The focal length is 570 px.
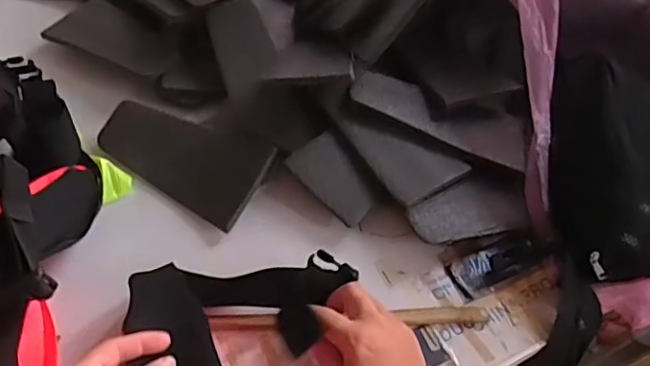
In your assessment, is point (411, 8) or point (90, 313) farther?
point (411, 8)

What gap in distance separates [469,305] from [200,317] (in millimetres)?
257

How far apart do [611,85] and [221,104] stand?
0.430 metres

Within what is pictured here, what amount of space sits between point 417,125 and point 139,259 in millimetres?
327

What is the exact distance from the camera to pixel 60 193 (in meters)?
0.557

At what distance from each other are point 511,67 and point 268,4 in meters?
0.332

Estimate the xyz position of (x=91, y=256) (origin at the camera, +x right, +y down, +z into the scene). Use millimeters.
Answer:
(-234, 74, 570)

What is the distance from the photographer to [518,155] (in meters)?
0.640

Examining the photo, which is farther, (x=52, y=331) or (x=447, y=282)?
(x=447, y=282)

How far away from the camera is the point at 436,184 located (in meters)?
0.597

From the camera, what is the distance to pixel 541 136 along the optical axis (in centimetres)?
58.8

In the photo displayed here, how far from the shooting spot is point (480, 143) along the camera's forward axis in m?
0.645

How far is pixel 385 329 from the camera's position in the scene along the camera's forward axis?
18.56 inches

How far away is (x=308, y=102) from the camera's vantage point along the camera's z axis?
2.109ft

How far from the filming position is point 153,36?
739mm

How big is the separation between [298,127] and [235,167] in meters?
0.082

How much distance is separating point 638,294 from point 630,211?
7.8 cm

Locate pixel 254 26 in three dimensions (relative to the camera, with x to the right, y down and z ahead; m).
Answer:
(-0.088, -0.196, 0.714)

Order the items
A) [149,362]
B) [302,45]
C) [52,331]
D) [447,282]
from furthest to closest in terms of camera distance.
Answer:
[302,45]
[447,282]
[52,331]
[149,362]

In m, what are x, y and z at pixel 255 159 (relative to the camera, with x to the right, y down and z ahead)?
(-0.076, -0.025, 0.625)

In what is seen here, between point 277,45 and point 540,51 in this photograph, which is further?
point 277,45

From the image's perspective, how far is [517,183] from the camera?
0.615 m

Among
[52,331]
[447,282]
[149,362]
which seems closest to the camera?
[149,362]
